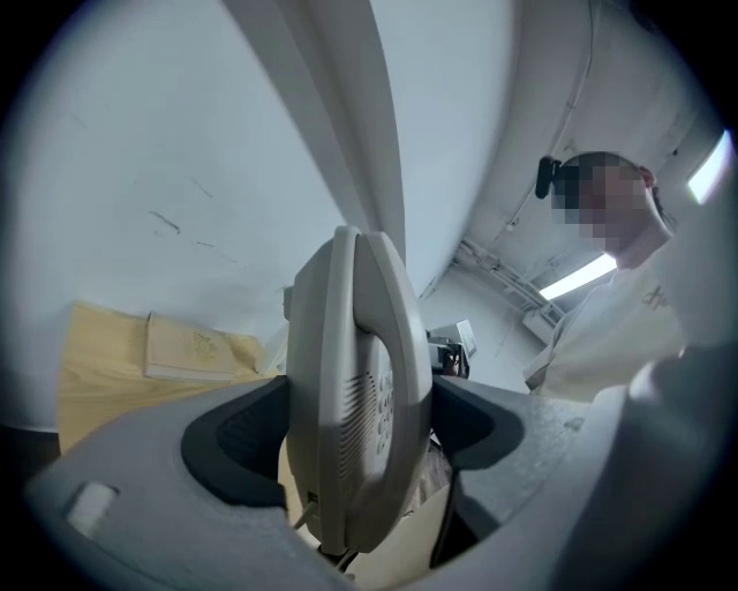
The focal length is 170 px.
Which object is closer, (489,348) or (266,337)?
(266,337)

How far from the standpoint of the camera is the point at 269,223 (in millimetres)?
427

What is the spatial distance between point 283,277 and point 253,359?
30.9cm

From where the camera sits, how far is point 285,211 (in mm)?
444

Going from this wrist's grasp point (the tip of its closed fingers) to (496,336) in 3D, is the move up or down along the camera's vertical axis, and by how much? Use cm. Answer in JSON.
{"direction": "down", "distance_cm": 80.1}

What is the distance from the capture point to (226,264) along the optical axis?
39.3cm

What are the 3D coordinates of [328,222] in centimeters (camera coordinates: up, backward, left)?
(25.7, -59.2, 14.2)

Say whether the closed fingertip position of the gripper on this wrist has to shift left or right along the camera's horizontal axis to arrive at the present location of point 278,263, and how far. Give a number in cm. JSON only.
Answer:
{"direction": "left", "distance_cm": 30.2}

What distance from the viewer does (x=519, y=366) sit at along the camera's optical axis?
274.7cm

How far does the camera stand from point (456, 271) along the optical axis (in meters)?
3.43

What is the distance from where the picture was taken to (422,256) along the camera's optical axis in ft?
4.01

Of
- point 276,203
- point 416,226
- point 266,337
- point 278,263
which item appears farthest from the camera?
point 416,226

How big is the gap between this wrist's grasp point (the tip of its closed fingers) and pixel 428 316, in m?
3.44

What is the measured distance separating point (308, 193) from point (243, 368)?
1.878 feet

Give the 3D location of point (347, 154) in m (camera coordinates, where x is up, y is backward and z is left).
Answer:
(0.438, -0.460, 0.062)

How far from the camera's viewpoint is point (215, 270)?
37.4 cm

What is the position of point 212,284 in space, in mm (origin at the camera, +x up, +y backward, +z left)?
(25, -386, 424)

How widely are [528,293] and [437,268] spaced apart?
2.03 m

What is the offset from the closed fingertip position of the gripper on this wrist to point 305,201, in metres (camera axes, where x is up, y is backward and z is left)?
(0.329, -0.359, 0.194)

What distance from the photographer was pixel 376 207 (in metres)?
0.72

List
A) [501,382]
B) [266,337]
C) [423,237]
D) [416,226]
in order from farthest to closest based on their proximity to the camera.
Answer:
[501,382] → [423,237] → [416,226] → [266,337]

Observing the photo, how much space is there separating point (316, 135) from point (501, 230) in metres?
2.64

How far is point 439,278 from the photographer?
128.70 inches

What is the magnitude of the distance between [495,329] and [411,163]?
12.115 feet

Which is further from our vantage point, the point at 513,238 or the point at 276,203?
the point at 513,238

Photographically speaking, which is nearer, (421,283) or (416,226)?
(416,226)

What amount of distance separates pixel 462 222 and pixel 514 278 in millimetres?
1782
